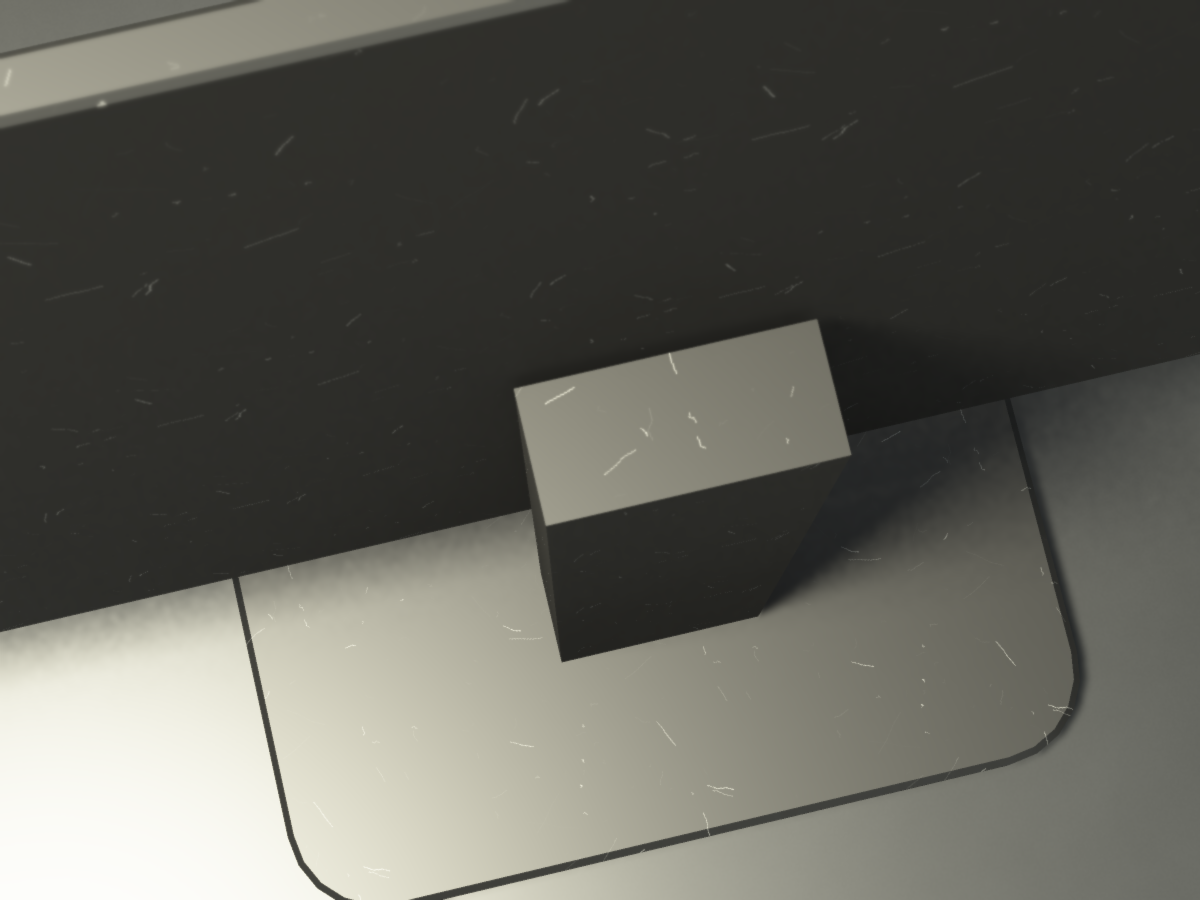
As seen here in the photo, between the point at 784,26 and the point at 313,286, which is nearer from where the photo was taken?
the point at 784,26

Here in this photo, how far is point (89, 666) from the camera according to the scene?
0.755 m

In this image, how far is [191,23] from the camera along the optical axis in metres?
0.288

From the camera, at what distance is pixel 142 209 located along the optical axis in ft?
1.077

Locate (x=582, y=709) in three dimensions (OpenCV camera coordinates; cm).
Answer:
(-0.5, 7.0, 74.4)

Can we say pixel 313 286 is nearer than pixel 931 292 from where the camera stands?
Yes

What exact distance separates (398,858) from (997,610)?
0.176m

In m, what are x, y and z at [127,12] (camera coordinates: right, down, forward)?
(-0.135, -0.125, 0.786)

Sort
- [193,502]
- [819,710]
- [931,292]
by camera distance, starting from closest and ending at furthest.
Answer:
[931,292], [193,502], [819,710]

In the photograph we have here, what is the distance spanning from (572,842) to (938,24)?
0.440m

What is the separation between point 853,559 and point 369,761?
0.143 metres

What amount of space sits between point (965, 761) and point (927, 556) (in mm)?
57

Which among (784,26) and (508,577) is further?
(508,577)

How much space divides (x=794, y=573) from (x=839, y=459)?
0.268m

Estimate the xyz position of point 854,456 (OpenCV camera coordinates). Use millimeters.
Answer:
(70, 2, 756)

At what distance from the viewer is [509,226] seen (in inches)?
14.85

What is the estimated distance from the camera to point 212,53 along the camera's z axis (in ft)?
0.944

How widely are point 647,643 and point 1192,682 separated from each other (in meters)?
0.151

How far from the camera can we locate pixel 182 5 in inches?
30.97

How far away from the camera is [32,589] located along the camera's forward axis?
23.04 inches

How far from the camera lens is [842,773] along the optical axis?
741 mm

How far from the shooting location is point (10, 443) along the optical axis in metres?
0.438

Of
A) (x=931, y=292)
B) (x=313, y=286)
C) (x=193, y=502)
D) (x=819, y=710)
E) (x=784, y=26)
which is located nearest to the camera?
(x=784, y=26)
